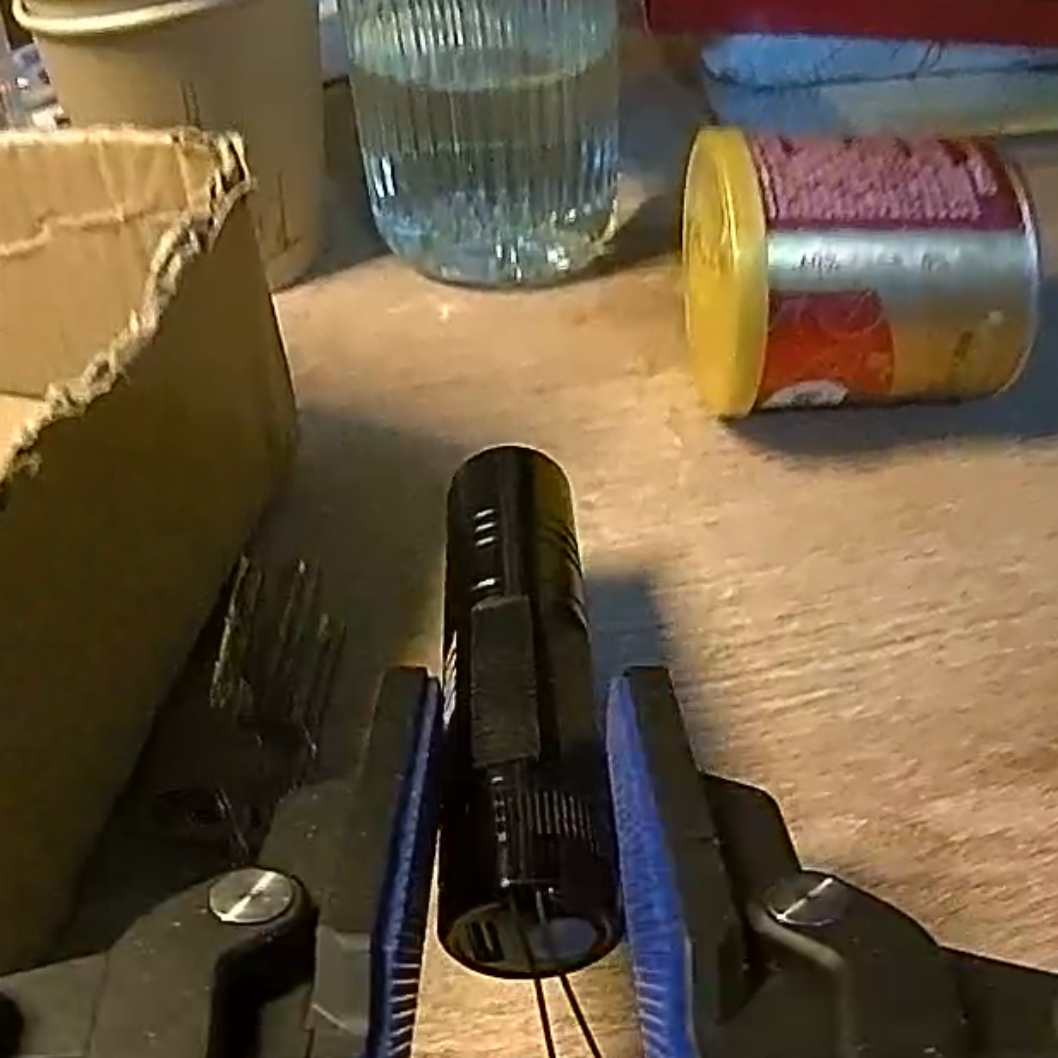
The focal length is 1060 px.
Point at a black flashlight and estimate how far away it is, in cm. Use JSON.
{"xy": [513, 599], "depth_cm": 13.1}
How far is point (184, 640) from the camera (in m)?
0.168
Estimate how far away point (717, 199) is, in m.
0.186
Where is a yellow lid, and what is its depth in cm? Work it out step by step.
Position in the image: (724, 275)
Edges: (724, 129), (724, 415)
Size in the image = 415 - 129 = 286 px
True size ≈ 5.5 cm
Depth = focal length × true size / size in the image = 1060 × 5.5 / 286 = 20.4 cm
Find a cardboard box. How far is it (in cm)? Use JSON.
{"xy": [127, 465], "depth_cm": 14.0}
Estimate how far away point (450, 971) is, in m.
0.137
